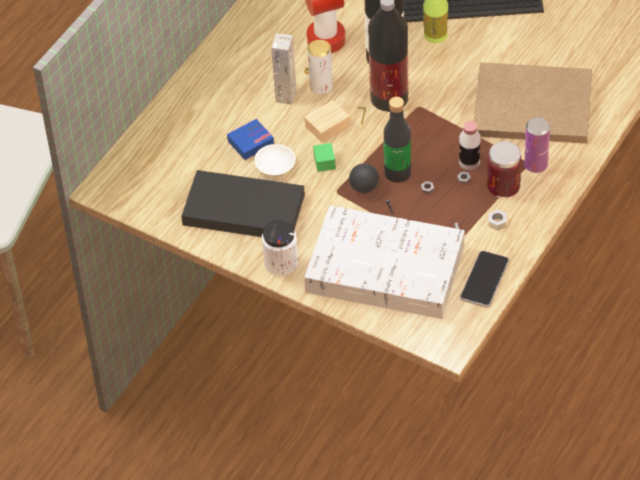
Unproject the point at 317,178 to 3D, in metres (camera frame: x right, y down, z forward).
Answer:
(-0.006, -0.137, 5.126)

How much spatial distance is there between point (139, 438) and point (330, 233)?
1.011m

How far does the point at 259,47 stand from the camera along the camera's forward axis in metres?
5.388

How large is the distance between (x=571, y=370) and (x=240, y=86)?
1.158m

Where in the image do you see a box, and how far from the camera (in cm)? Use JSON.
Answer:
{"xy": [532, 98], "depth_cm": 521.9}

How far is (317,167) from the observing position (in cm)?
512.4

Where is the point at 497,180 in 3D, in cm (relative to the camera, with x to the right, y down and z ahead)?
(38.7, -13.0, 502.2)

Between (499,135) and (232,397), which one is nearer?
(499,135)

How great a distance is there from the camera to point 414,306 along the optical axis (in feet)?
15.933

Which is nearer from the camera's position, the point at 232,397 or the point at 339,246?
the point at 339,246

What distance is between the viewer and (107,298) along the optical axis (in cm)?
549.5

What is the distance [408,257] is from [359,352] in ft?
3.172

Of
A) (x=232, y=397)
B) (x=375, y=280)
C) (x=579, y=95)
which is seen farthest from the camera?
(x=232, y=397)

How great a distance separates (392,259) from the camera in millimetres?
4904

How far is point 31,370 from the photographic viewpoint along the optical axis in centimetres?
584.0

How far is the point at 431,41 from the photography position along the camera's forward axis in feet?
17.628

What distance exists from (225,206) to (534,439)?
110.6 cm

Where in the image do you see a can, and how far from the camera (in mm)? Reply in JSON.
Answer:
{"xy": [537, 145], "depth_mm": 5034}

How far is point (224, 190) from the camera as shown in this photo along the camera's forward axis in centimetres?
507.0
